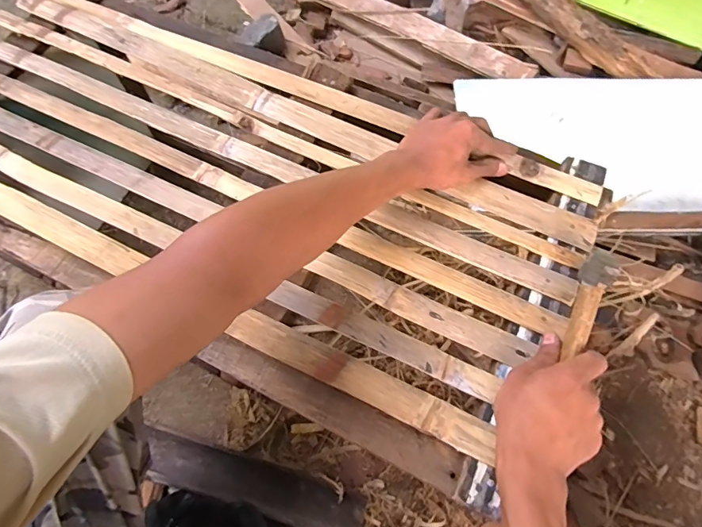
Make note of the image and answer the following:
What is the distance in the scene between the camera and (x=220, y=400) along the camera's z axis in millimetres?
779

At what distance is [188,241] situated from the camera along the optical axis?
0.301 meters

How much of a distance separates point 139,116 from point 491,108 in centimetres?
63.7

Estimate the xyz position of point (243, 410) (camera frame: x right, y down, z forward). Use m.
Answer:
(-0.186, 0.250, 0.767)

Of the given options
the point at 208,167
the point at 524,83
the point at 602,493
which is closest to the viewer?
the point at 208,167

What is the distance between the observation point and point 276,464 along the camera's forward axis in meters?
0.746

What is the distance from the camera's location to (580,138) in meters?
0.872

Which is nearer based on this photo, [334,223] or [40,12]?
[334,223]

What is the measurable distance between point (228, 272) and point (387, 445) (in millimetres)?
255

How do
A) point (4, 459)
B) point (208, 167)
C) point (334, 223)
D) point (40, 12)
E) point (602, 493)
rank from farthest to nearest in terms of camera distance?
point (602, 493)
point (40, 12)
point (208, 167)
point (334, 223)
point (4, 459)

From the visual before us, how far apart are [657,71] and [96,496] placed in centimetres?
116.7

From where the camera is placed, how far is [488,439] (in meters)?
0.425

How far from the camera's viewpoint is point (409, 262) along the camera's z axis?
49.0 centimetres

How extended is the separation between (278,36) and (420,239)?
779mm

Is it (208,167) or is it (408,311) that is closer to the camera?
(408,311)

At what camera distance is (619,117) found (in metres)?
0.892

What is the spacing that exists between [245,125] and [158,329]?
0.357m

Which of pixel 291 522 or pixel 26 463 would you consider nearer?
pixel 26 463

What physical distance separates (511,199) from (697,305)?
0.554 meters

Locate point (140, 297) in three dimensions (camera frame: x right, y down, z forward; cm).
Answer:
(-13.0, 2.0, 26.8)

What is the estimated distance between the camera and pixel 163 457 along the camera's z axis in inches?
28.96

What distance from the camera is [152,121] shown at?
1.819 feet

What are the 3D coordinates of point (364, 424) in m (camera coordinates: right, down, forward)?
(0.011, 0.157, 0.452)
